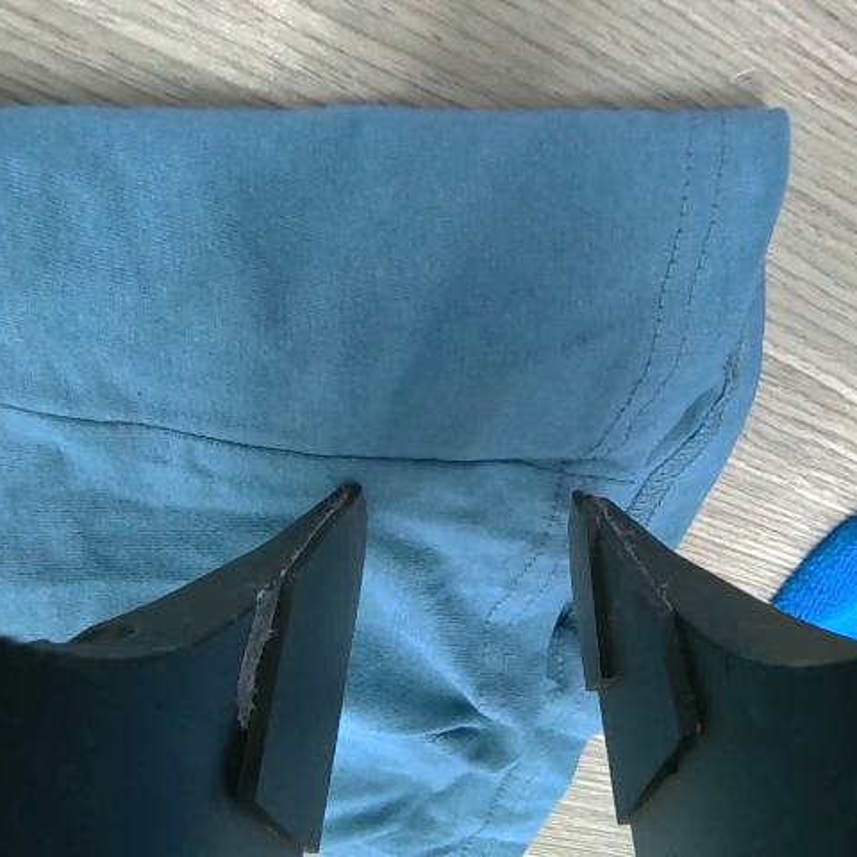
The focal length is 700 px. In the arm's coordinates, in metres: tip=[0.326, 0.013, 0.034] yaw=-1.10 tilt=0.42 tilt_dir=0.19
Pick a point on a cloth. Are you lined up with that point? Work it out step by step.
Cloth: pixel (191, 320)
Spot straight below the gripper: (466, 493)
Error right in the image ≈ -0.051 m
Error up in the image ≈ 0.044 m
Image right, in the arm's axes = (cos(yaw), sin(yaw)) = (cos(-1.10), sin(-1.10)) = (0.454, -0.891)
Image up, in the arm's axes = (-sin(yaw), cos(yaw)) = (0.891, 0.454)
Move = error right × image right + error up × image up = -0.051 × (0.454, -0.891) + 0.044 × (0.891, 0.454) = (0.016, 0.065) m
Target = tip + move = (0.326, 0.013) + (0.016, 0.065) = (0.342, 0.078) m
Length of the move = √(0.016² + 0.065²) = 0.067 m
Lined up (within 0.02 m)? 0.067 ≥ 0.02, so no
